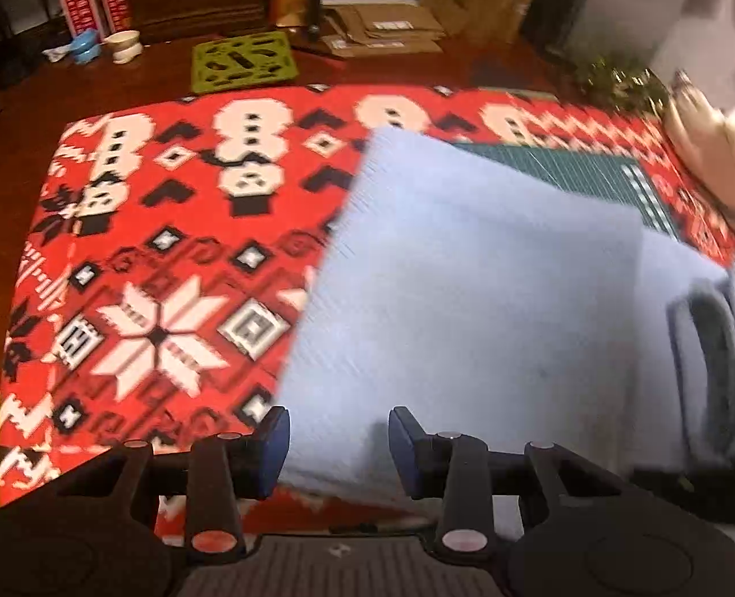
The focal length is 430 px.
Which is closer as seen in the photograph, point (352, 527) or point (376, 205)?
point (352, 527)

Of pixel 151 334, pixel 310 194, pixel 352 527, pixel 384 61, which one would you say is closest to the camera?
pixel 352 527

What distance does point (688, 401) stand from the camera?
25.2 cm

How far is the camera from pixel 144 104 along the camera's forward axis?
109.8 cm

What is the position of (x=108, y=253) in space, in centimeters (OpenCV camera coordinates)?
(-19.3, -3.7, 28.0)

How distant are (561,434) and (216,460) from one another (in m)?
0.20

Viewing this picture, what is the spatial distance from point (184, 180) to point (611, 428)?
1.168 ft

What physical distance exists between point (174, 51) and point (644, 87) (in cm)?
180.1

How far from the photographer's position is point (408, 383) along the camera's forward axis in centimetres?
22.0

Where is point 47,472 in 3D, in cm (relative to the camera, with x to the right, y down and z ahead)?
(-20.7, 11.1, 20.5)

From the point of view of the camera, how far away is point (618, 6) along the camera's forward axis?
117.2cm

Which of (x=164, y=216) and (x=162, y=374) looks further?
(x=164, y=216)

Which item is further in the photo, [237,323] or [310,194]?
[310,194]

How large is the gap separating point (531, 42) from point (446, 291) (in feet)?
5.79

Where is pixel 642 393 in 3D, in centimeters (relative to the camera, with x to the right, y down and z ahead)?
(19.4, 6.3, 25.2)

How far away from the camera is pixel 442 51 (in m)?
1.34

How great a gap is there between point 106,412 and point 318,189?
0.22 metres

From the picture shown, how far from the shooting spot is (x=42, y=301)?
25.5 centimetres

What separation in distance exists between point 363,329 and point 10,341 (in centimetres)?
26.5

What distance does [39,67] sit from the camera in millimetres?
1215

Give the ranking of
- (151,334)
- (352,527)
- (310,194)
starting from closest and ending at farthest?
(352,527)
(151,334)
(310,194)

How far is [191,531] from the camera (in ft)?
0.19

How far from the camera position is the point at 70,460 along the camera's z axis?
21.2 centimetres
